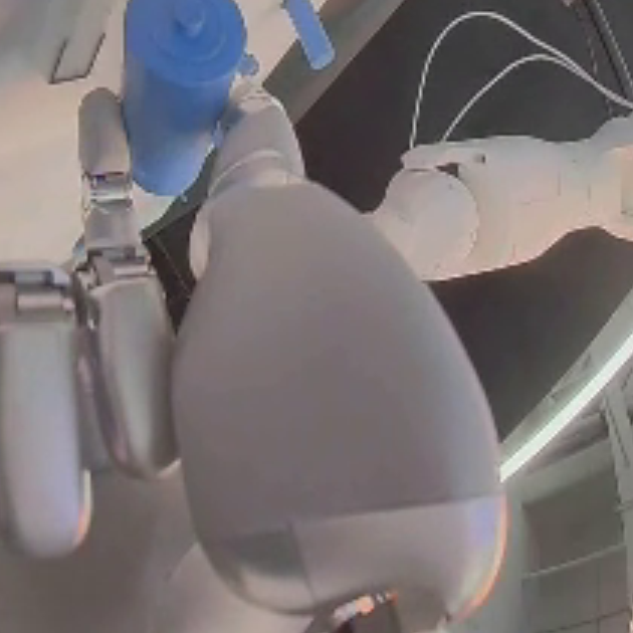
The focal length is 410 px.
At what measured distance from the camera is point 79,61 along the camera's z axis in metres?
0.113

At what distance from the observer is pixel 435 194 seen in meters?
0.389

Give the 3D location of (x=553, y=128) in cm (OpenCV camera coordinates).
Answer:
(44.8, -24.4, 66.7)

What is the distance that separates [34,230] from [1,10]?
0.553 ft

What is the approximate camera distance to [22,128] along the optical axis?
5.11 inches

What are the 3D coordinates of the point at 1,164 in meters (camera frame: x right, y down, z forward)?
(-0.138, -0.051, 0.136)

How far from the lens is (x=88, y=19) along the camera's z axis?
0.331ft

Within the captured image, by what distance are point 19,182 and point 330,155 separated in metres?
0.707

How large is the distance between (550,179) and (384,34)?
0.419m

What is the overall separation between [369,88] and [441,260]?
1.476ft

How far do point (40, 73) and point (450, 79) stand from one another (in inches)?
28.43

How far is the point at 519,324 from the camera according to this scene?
1.045m

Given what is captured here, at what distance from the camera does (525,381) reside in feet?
3.635

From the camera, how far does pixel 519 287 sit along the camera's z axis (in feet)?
3.303

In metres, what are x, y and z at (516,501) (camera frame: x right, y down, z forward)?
(1.409, 1.032, 2.665)

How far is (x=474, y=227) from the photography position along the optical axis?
40.2 cm

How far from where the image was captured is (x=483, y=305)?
1046 millimetres
